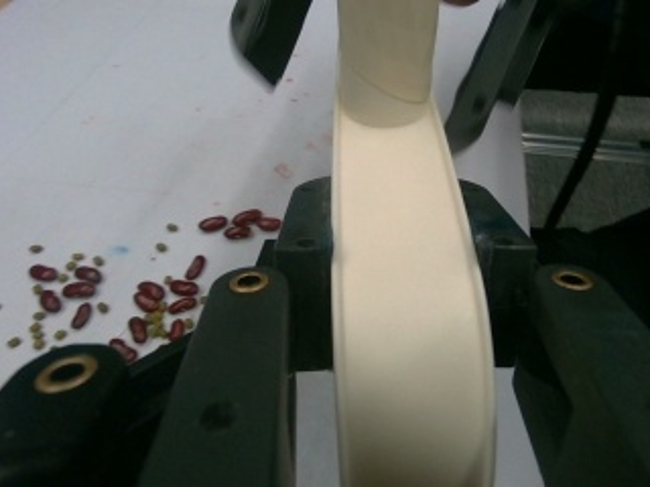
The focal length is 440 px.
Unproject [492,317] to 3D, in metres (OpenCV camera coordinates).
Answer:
(0.032, 0.014, 0.082)

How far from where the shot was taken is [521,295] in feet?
0.262

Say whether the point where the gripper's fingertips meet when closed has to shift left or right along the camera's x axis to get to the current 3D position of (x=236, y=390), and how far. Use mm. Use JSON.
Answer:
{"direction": "left", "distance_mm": 25}

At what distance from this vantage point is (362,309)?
3.04 inches

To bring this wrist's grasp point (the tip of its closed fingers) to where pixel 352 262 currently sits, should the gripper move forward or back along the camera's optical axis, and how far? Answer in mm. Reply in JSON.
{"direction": "back", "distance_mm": 24}

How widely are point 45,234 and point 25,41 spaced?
25.9 centimetres

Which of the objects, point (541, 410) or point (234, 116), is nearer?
point (541, 410)

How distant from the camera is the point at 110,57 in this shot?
0.397 m

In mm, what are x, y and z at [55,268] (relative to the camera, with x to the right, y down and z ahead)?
(-149, 14, 258)

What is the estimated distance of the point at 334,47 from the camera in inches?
14.68

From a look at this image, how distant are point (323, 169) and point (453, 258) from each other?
0.694ft

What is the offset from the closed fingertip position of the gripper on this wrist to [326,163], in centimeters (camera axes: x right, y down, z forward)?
(-1.3, -4.8, 18.1)

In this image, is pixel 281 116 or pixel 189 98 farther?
pixel 189 98

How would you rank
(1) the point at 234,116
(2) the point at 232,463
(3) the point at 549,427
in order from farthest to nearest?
(1) the point at 234,116 > (3) the point at 549,427 > (2) the point at 232,463

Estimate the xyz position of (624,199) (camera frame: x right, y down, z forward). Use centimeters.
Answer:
(73.6, -10.7, 101.6)

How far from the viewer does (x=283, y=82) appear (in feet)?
1.147

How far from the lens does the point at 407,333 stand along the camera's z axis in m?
0.074

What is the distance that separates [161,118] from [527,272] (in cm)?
31.6

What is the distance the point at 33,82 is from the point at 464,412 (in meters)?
0.438

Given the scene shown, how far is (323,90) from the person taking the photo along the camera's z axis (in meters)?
0.337

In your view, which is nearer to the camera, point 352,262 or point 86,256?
point 352,262

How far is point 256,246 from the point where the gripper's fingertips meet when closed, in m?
0.154

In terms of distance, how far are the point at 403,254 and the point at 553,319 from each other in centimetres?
2.9

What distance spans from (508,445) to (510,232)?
0.132m

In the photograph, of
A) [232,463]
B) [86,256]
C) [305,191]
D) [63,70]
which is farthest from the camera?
[63,70]

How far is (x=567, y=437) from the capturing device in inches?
2.38

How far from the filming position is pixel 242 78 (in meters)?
0.358
